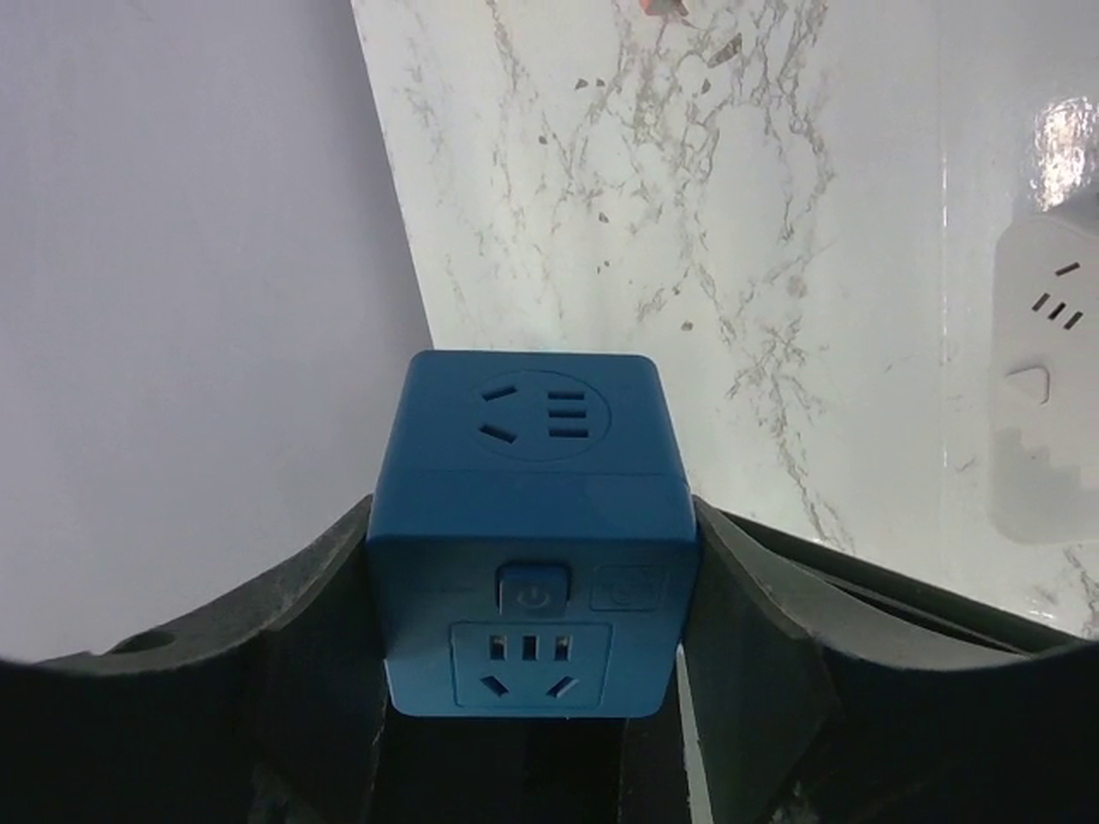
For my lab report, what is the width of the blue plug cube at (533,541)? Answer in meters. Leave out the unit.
0.056
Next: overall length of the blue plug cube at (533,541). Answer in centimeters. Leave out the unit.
7.9
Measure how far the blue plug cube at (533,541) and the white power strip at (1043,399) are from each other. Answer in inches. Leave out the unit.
9.8
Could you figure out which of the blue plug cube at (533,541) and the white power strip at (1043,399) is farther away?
white power strip
